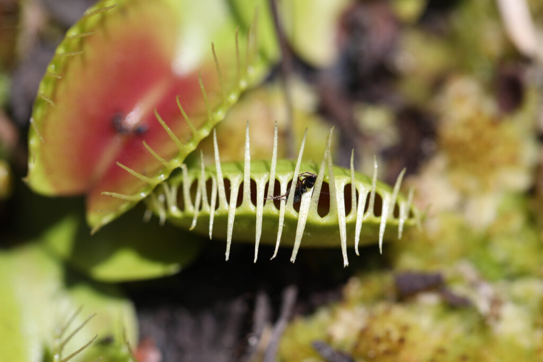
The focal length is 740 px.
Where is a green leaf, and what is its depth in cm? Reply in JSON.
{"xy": [122, 247], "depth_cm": 6.8}
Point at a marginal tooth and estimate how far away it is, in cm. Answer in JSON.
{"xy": [338, 208], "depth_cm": 5.4}
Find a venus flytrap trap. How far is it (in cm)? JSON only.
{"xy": [283, 213], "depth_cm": 5.4}
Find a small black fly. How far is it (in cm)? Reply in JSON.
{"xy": [300, 187], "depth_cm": 5.6}
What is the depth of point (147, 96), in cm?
6.6
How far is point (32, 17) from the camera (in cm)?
7.6
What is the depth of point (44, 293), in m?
0.069
